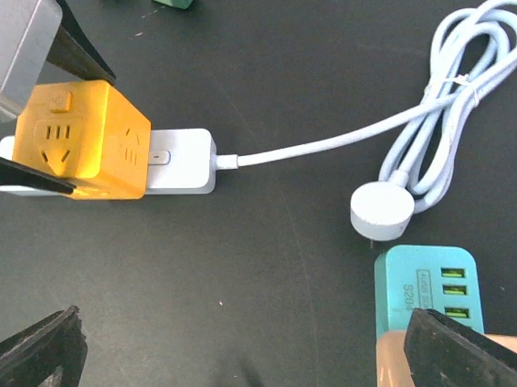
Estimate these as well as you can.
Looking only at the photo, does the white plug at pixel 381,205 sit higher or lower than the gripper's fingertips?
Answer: higher
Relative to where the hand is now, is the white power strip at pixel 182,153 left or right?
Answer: left
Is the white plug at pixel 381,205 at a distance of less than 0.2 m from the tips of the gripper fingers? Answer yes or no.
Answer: yes
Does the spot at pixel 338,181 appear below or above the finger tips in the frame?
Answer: above
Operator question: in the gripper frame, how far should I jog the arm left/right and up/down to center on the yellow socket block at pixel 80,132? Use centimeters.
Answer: left: 9.1 cm and up: 2.1 cm
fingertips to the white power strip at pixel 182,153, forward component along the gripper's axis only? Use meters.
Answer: 0.175 m
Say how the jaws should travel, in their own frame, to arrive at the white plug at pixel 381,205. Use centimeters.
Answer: right: 8.5 cm, down: 2.5 cm and forward: 12.8 cm
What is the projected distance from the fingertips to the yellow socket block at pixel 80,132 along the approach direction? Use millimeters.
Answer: 123 mm
